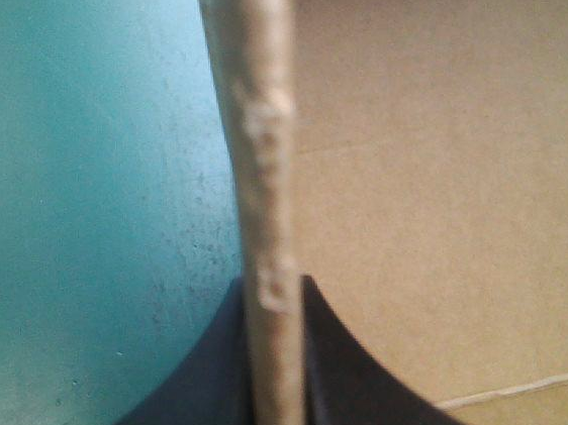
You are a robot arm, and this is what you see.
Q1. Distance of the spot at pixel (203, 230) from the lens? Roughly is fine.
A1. 31 cm

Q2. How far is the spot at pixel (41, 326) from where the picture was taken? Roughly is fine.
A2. 29 cm

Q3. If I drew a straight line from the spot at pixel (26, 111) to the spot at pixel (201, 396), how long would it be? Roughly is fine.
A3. 29 cm

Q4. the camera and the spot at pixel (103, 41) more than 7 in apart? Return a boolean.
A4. true

